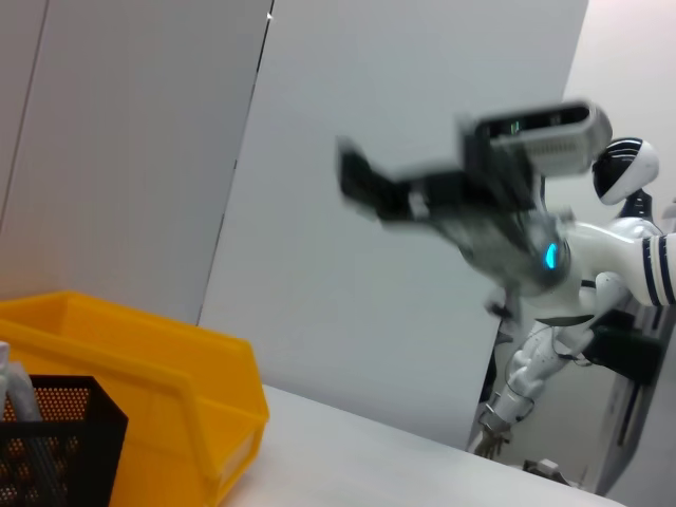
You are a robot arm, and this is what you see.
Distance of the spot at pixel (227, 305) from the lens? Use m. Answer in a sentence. The depth at the spot at pixel (227, 305) is 0.906 meters.
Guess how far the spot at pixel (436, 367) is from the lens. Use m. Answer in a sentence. Relative to the camera, the spot at pixel (436, 367) sits at a depth of 0.854 meters.
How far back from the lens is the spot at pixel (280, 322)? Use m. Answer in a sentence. Seen from the camera, the spot at pixel (280, 322) lies at a depth of 0.892 meters.
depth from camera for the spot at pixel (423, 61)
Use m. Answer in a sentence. The estimated depth of the spot at pixel (423, 61) from the camera is 0.839 meters.
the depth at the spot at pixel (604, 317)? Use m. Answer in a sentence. The spot at pixel (604, 317) lies at roughly 1.907 meters from the camera.
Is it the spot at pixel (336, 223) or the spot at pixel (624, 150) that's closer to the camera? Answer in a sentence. Between the spot at pixel (336, 223) and the spot at pixel (624, 150), the one that comes first in depth is the spot at pixel (336, 223).
